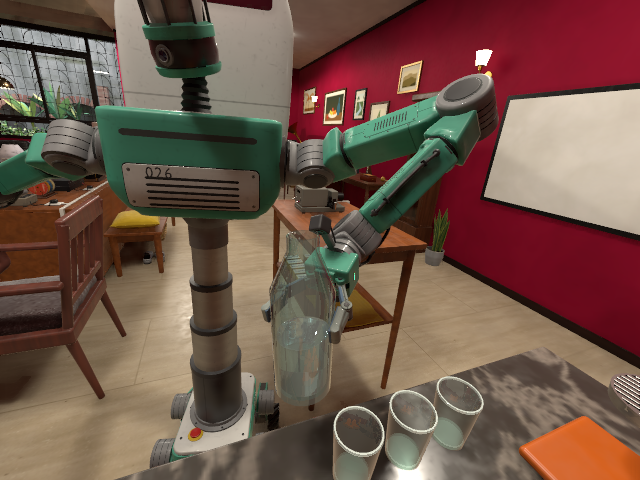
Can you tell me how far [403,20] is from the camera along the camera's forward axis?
401.0cm

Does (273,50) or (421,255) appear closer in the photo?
(273,50)

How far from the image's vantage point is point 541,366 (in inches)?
25.42

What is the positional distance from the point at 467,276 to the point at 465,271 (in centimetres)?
9.3

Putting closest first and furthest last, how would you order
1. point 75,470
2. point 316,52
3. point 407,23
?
point 75,470 < point 407,23 < point 316,52

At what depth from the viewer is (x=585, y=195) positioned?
219.2 centimetres

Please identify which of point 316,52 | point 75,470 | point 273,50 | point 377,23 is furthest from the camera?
point 316,52

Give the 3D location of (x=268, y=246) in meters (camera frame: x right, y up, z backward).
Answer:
(-0.651, -0.082, -3.586)

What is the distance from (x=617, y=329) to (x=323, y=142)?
272.5cm

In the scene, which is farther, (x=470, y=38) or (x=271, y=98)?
(x=470, y=38)

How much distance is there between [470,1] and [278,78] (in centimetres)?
352.8

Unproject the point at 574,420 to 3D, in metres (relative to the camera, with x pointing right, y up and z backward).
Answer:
(0.450, -0.319, -0.502)

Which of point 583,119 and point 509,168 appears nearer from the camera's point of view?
point 583,119

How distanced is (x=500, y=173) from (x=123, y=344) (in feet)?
11.384

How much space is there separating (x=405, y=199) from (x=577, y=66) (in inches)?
111.57

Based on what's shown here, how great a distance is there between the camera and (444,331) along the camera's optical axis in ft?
7.267

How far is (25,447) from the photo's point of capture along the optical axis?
1.223m

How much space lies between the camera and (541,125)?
244.5 cm

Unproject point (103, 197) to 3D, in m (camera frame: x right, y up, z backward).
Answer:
(-1.949, 0.383, -2.555)

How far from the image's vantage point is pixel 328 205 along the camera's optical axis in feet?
5.545

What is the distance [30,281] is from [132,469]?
1101 millimetres

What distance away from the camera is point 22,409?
1.378 meters

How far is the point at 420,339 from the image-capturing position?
6.896ft
